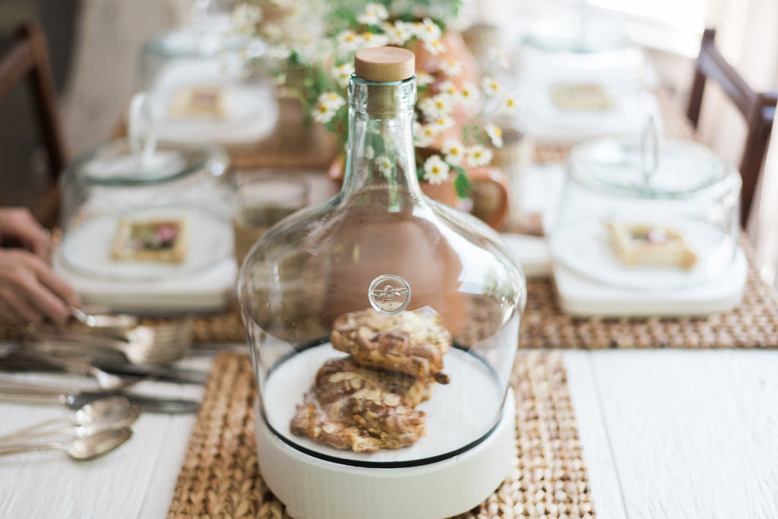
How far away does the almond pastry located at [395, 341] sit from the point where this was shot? Its depth is about 1084 millimeters.
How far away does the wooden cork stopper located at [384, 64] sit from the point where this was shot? Its depth is about 1012 millimeters.
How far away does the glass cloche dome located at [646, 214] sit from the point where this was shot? Its depth is about 1527 millimeters.
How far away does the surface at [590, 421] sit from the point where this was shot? Its depth is about 1227 millimeters.
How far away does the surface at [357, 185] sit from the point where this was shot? Its depth is about 1092 millimeters.
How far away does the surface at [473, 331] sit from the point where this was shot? Its depth is about 1126 millimeters.
